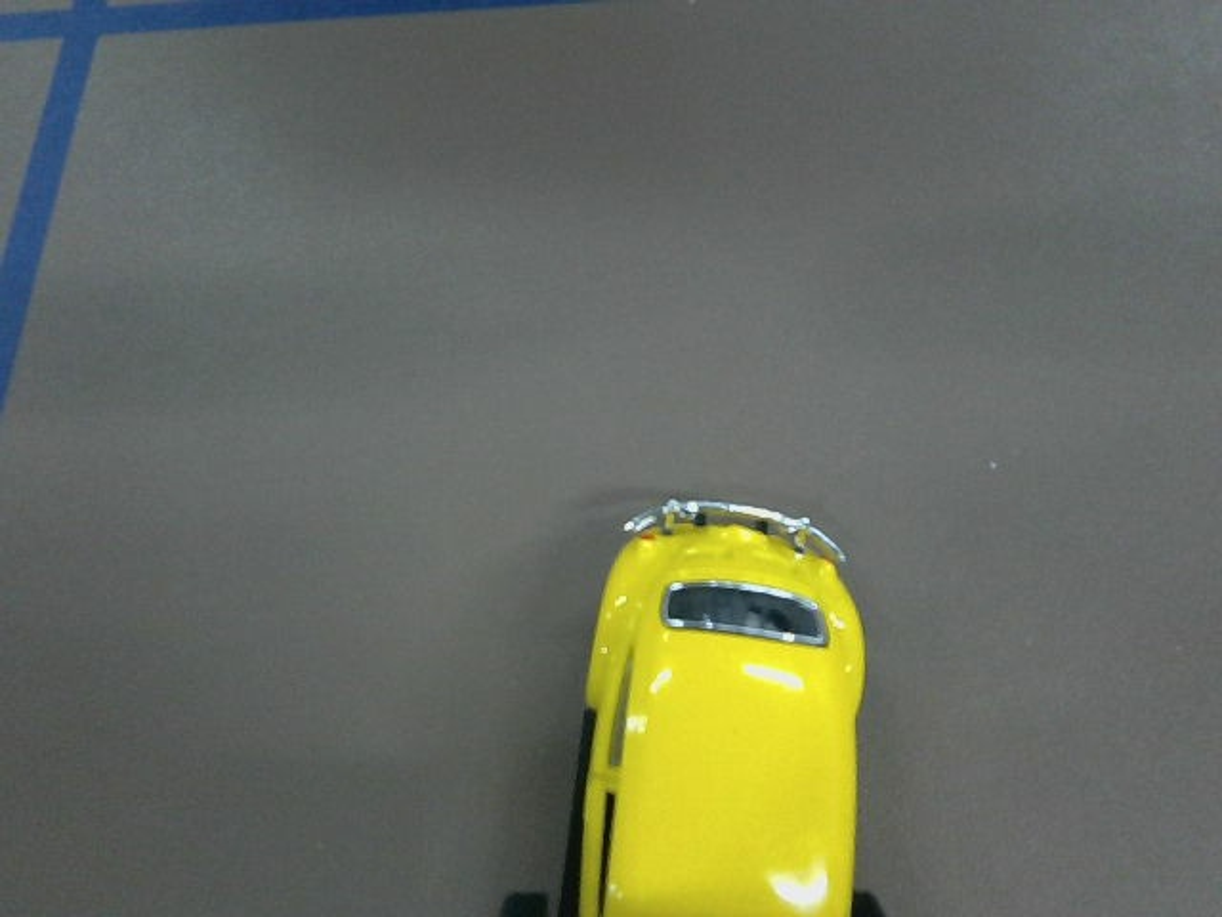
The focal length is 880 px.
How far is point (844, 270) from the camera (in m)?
0.22
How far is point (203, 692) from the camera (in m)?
0.19
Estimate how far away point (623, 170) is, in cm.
23.3
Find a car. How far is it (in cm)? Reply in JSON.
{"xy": [715, 793], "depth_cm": 13.9}
